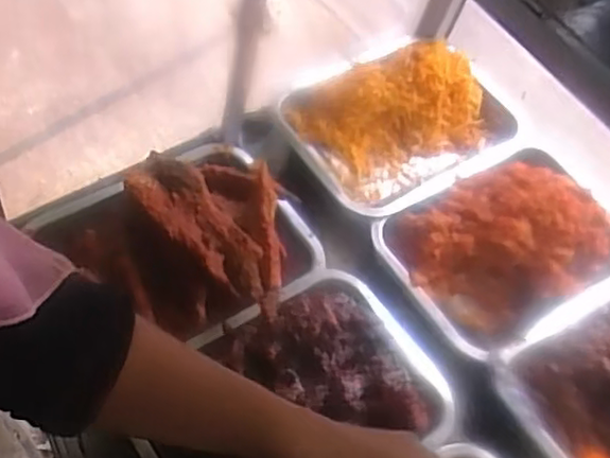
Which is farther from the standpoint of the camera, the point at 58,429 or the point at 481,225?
the point at 481,225

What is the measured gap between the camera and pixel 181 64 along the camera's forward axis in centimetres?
192.6

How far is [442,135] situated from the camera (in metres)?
0.808

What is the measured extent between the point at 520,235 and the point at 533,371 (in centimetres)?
12.7

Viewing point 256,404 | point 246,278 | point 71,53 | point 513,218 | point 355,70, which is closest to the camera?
point 256,404

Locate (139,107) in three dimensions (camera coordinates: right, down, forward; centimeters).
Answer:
(-44.6, -32.7, 187.8)

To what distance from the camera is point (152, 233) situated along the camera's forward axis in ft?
1.952

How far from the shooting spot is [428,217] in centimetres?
69.5

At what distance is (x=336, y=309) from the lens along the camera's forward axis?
609 mm

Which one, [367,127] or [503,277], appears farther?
[367,127]

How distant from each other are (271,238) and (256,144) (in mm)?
143

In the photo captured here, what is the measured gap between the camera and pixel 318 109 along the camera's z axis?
0.768 meters

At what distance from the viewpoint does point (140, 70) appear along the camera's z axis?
1.930m

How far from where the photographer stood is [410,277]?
2.189 ft

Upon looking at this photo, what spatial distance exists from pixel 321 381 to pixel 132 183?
0.839 ft

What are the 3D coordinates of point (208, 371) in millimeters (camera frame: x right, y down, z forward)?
(-54, 80, 385)

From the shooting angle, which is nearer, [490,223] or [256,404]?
[256,404]

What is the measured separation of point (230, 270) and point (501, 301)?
0.905 ft

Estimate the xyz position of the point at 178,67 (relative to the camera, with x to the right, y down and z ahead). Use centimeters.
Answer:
(-34.6, -44.0, 192.3)

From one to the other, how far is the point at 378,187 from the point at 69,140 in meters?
1.256

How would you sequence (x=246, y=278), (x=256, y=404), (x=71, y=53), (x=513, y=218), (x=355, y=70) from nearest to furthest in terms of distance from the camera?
(x=256, y=404), (x=246, y=278), (x=513, y=218), (x=355, y=70), (x=71, y=53)

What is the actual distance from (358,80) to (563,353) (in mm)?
344

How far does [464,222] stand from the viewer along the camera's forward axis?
2.269ft
